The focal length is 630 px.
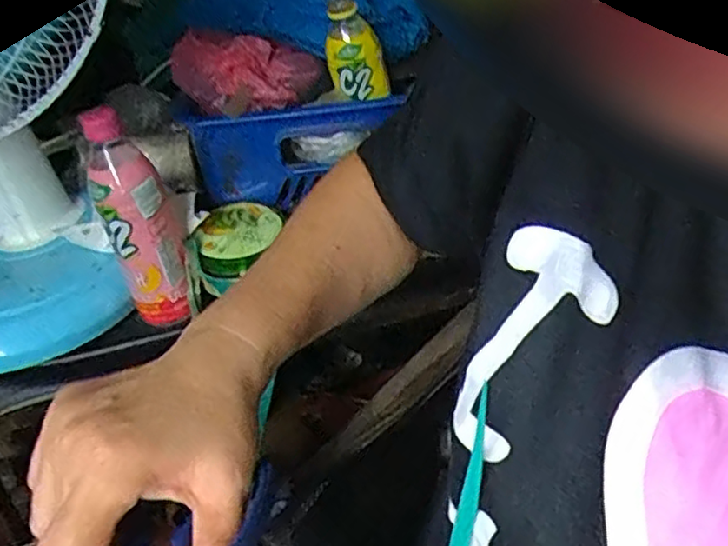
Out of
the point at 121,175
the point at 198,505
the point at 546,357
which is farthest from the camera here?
the point at 121,175

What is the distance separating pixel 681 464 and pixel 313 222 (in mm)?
255

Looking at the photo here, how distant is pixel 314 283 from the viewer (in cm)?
35.1

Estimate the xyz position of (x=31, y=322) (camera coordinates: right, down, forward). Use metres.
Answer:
(-0.308, 0.045, 0.585)

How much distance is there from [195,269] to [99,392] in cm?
34.6

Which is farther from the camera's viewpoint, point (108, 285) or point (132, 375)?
point (108, 285)

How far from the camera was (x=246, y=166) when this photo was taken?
67.7 centimetres

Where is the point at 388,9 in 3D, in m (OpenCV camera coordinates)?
(0.029, -0.306, 0.734)

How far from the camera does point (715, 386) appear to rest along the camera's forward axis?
164mm

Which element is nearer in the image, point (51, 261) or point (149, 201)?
point (149, 201)

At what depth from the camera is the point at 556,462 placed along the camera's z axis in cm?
21.2

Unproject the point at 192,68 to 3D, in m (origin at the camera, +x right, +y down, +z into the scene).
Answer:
(-0.182, -0.216, 0.668)

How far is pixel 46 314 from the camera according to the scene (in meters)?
0.592

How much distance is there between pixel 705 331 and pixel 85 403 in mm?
234

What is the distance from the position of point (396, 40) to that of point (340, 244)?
17.78 inches

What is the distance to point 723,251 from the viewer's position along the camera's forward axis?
0.158 m

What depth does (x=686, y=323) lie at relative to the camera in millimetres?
171

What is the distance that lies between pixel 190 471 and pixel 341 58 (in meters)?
0.496

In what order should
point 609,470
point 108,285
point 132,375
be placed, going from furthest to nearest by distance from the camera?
point 108,285 > point 132,375 > point 609,470

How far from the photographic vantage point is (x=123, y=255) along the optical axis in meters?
0.572

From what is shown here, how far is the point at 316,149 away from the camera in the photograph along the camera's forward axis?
655 mm

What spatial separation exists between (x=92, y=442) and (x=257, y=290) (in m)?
0.122

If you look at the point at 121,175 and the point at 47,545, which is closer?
the point at 47,545
